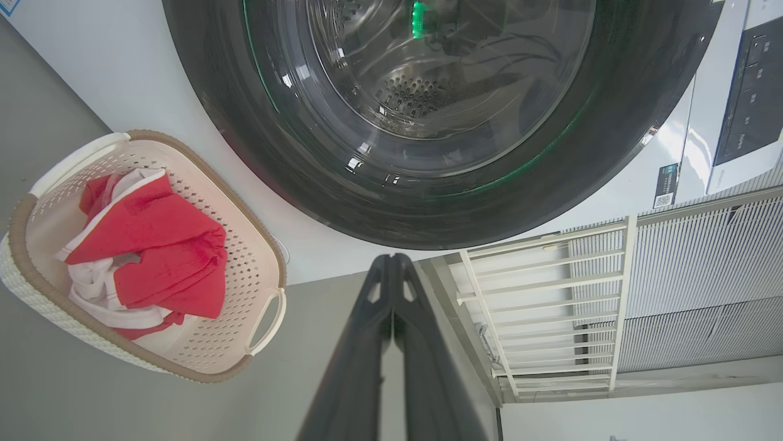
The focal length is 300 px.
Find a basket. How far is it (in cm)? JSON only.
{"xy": [202, 350], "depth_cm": 43.8}
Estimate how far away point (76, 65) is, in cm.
35.4
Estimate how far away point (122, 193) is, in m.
0.366
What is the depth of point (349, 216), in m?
0.407
